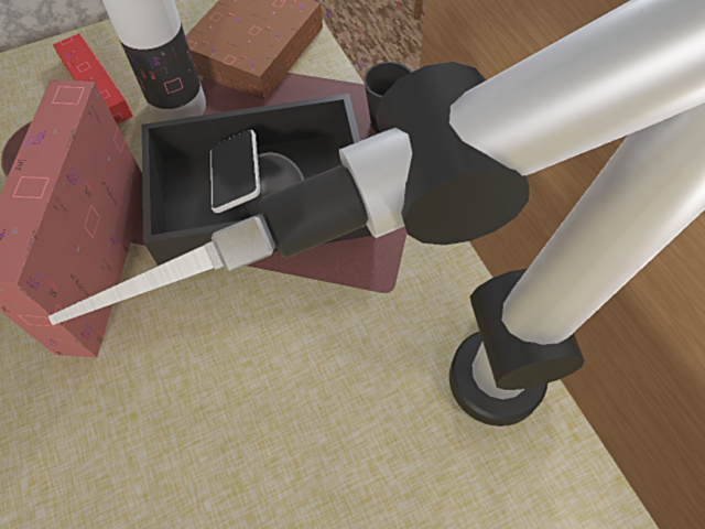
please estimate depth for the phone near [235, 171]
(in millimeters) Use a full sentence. From where the picture was taken, the phone near [235, 171] is about 820 millimeters away.
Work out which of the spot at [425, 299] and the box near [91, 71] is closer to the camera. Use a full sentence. The nearer to the camera, of the spot at [425, 299] and the box near [91, 71], is the spot at [425, 299].
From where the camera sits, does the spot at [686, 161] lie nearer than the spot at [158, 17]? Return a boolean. true
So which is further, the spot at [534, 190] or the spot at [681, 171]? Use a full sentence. Ranking the spot at [534, 190] and the spot at [681, 171] by depth, the farther comes out as the spot at [534, 190].
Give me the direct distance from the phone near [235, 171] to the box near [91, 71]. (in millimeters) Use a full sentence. Measured in 3D, the distance from the phone near [235, 171] to the box near [91, 71] is 350 millimeters.
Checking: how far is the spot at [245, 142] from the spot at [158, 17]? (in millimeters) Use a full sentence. Measured point to point, the spot at [245, 142] and the spot at [158, 17] are 193 millimeters apart.
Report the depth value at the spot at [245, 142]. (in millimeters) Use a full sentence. The spot at [245, 142] lies at roughly 853 millimeters from the camera.
